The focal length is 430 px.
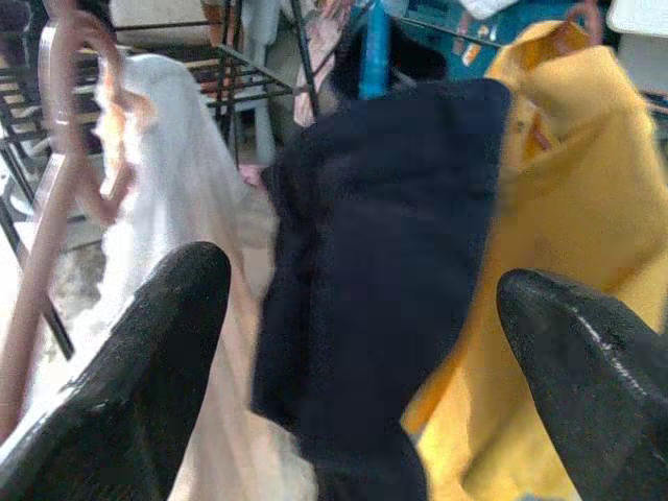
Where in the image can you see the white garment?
(157,166)

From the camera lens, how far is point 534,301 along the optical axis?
81 mm

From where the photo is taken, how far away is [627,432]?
0.06 metres

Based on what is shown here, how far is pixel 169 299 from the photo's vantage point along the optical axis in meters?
0.07

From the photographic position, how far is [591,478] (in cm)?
6.8

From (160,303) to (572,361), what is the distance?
2.87 inches

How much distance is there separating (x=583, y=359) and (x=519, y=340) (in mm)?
17

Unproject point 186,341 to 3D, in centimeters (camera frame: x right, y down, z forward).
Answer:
(-2.7, 1.6, 7.5)

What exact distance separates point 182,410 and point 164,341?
19 millimetres

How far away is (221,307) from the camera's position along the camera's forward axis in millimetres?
101

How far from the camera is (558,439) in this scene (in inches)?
3.02

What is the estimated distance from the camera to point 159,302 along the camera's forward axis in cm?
7.1

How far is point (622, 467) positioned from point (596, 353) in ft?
0.06

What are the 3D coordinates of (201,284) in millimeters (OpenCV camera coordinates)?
(-27, 7, 83)

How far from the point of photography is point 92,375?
58 millimetres

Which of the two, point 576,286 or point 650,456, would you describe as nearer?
point 650,456
